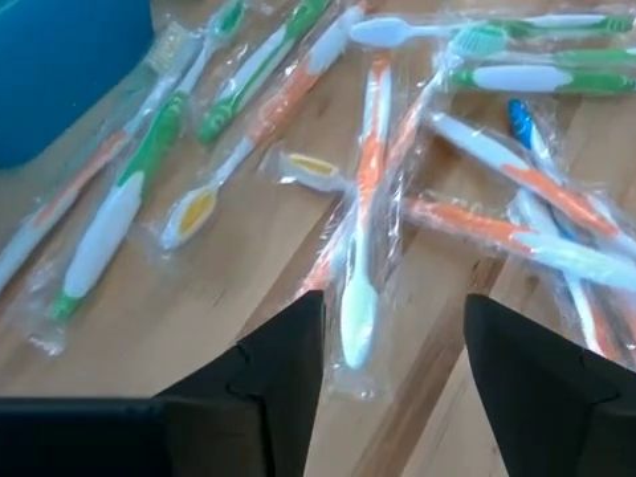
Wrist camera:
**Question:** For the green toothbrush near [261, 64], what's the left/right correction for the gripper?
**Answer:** left: 5.9 cm

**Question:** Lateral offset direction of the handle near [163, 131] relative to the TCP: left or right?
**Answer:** left

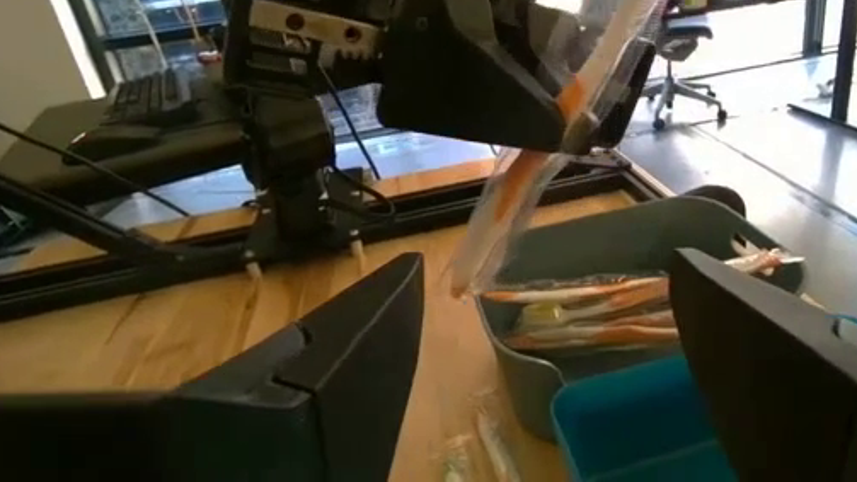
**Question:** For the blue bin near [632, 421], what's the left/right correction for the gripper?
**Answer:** right: 6.0 cm

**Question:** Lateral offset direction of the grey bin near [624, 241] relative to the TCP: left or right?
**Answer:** right

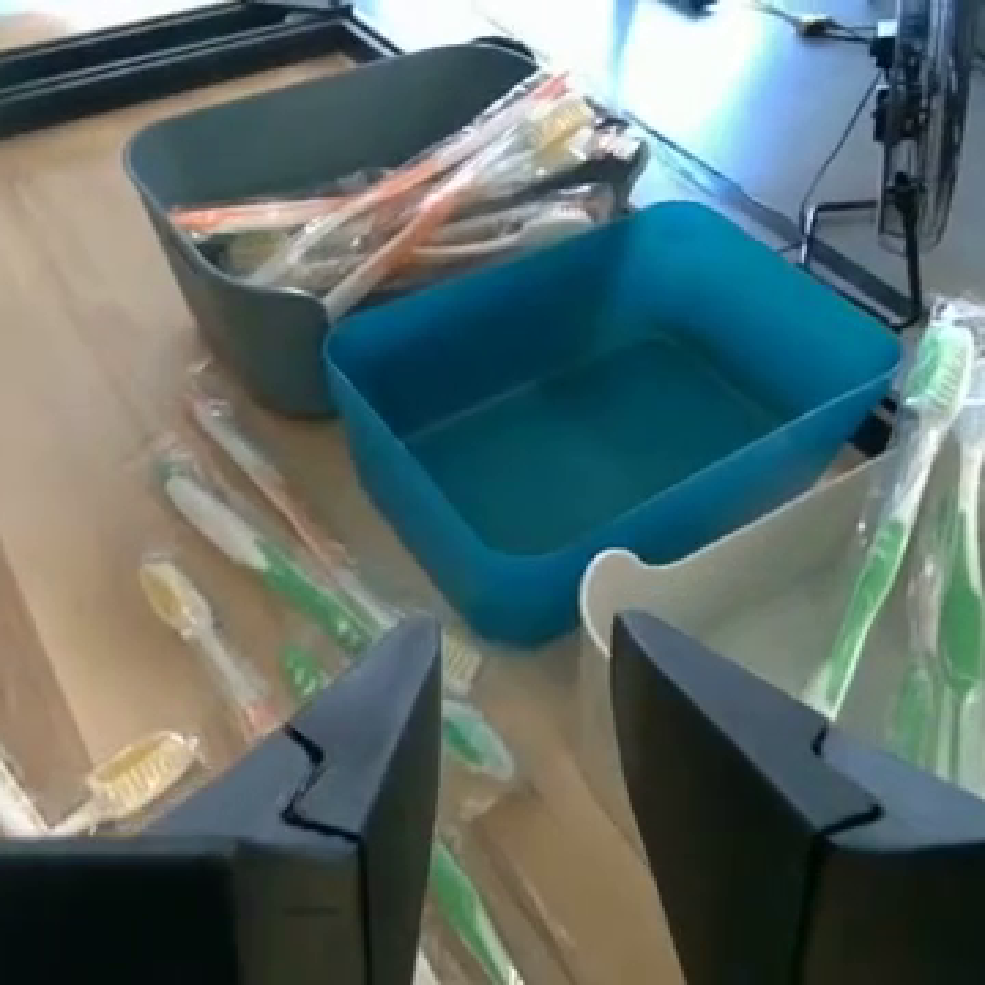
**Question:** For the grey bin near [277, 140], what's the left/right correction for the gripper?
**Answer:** left: 9.3 cm

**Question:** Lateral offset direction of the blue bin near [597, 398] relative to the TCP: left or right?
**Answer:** right

